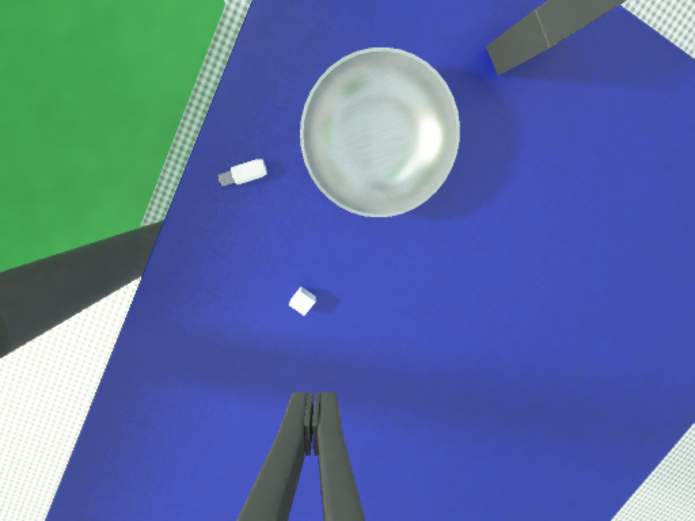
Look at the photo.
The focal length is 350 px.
which one closer to camera, the bowl at (379,132) or the point at (216,479)? Tell me briefly.
Going with the bowl at (379,132).
What's the depth to the point at (143,479)? Tell me briefly.
Its depth is about 0.458 m.
Tell which is farther away: the point at (550,437) or the block at (303,300). Tell me briefly.
The point at (550,437) lies farther out.
Let me know how far beyond the box at (545,30) the plug at (243,172) sits along the viewing direction. Tell me briefly.
0.084 m, approximately.
Depth comparison between the point at (555,436) and the point at (349,151): which is farther? Tell me briefly.
It's the point at (555,436).
So how far away from us is the point at (257,449) in this picture? Tell me briefly.
0.456 m, roughly.
How much is the distance from the block at (303,300) to the plug at (243,172)? Tell me briefly.
About 0.148 m.
Depth reading at the point at (239,82)? Tell me briefly.
0.346 m.
